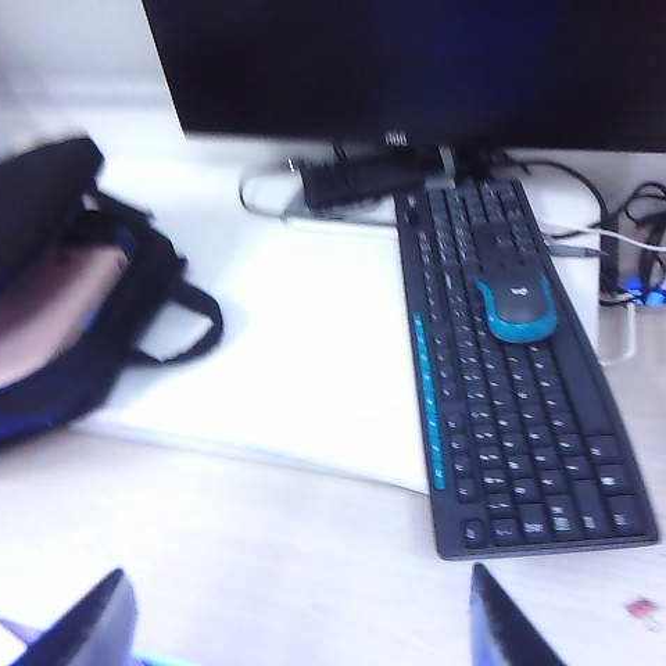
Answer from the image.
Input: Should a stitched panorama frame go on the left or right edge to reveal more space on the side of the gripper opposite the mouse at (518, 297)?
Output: Left.
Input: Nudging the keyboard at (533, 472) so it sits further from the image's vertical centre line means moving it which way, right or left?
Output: Right.
